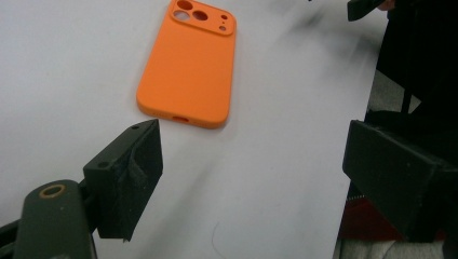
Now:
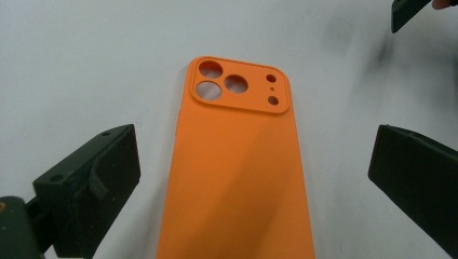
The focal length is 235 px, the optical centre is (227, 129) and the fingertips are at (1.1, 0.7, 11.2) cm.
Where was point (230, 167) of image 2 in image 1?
[189, 54]
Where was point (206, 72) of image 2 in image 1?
[181, 7]
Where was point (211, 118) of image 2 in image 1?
[181, 29]
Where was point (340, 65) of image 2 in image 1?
[277, 22]
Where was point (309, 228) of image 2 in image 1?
[229, 88]
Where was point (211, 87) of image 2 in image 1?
[183, 15]
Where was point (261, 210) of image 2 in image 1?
[203, 76]
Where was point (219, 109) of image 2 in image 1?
[187, 26]
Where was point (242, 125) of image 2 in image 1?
[200, 36]
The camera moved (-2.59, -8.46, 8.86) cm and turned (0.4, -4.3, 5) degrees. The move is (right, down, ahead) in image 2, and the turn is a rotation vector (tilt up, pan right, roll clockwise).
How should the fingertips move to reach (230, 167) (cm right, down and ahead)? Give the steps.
Match in image 1: (189, 54)
Lens distortion: small
Without the rotation = (189, 54) rotated by (-0.4, 4.3, -5) degrees = (201, 59)
Shift in y = 59 - 167 = -108 px
Pixels from centre = 59 - 129 = -70 px
Depth = (focal length * move down - pixels from centre * move ahead) / shift = (235 * (-8.46) - (-70) * 8.86) / (-108) = (-1988.1 - (-620.2)) / (-108) = -1367.9 / (-108) = 12.7 cm
Right of the camera = (x - centre x) * depth / focal length = (230 - 227) * 12.7 / 235 = 0.2 cm
Down from the camera = (y - centre y) * depth / focal length = (167 - 129) * 12.7 / 235 = 2.1 cm
Offset = (right, down, depth) - fingertips = (0.2, 2.1, 12.7) - (1.1, 0.7, 11.2) = (-0.9, 1.4, 1.5) cm
Between the fingers? maybe
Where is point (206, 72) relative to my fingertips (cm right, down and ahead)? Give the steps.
Match in image 1: (181, 7)
Lens distortion: small
Without the rotation = (181, 7) rotated by (-0.4, 4.3, -5) degrees = (189, 14)
Shift in y = 14 - 72 = -58 px
Pixels from centre = 14 - 129 = -115 px
Depth = (focal length * move down - pixels from centre * move ahead) / shift = (235 * (-8.46) - (-115) * 8.86) / (-58) = (-1988.1 - (-1018.9)) / (-58) = -969.2 / (-58) = 16.7 cm
Right of the camera = (x - centre x) * depth / focal length = (206 - 227) * 16.7 / 235 = -1.5 cm
Down from the camera = (y - centre y) * depth / focal length = (72 - 129) * 16.7 / 235 = -4.1 cm
Offset = (right, down, depth) - fingertips = (-1.5, -4.1, 16.7) - (1.1, 0.7, 11.2) = (-2.6, -4.8, 5.5) cm
Between the fingers? no
